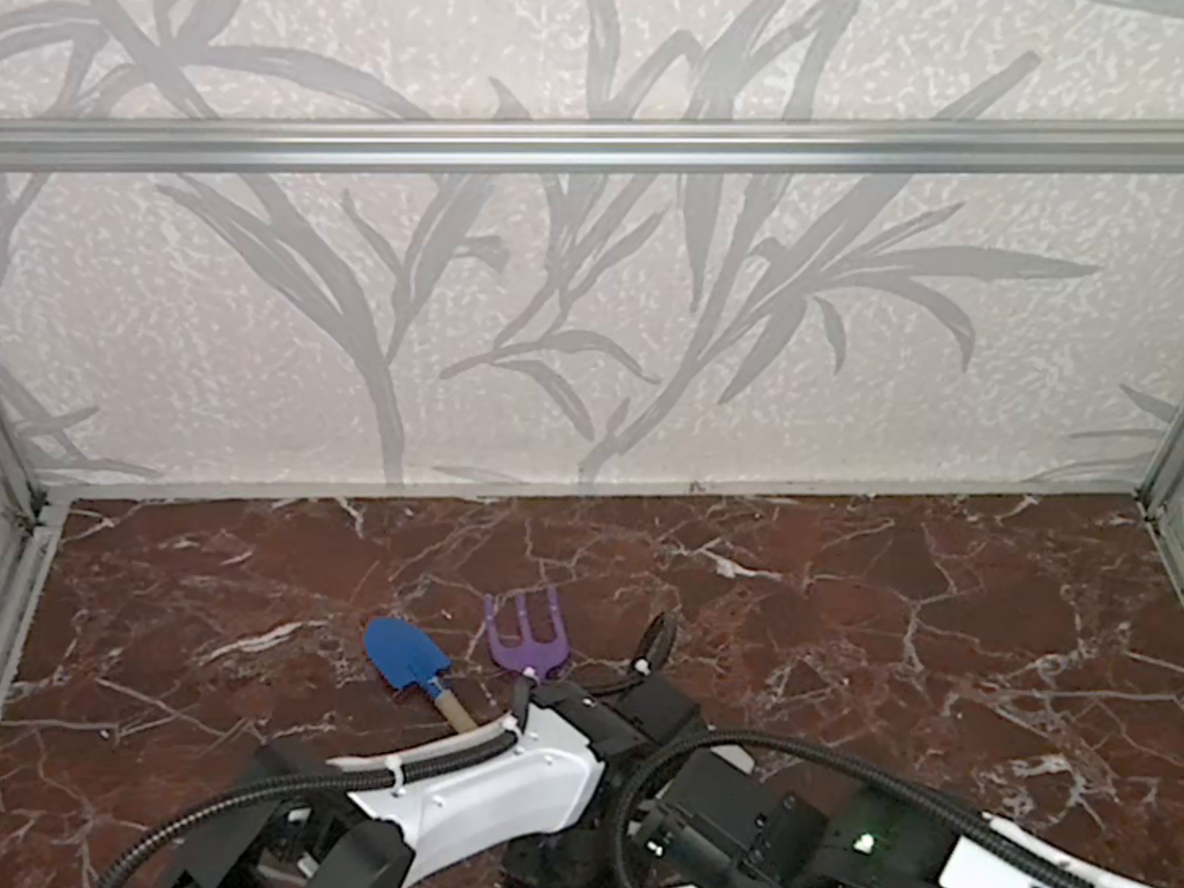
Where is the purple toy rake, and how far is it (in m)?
(527, 653), 1.118 m
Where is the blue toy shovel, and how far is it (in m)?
(405, 657), 1.111 m
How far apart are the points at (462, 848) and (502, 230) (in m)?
0.64
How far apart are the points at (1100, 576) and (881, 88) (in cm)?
53.3
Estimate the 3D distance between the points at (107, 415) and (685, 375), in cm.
58.9
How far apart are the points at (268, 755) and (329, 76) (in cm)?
62.2
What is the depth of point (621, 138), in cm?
98.7
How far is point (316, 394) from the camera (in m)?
1.20
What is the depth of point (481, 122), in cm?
97.8
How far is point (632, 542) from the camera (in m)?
1.22
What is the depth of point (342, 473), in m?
1.29
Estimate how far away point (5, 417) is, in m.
1.20
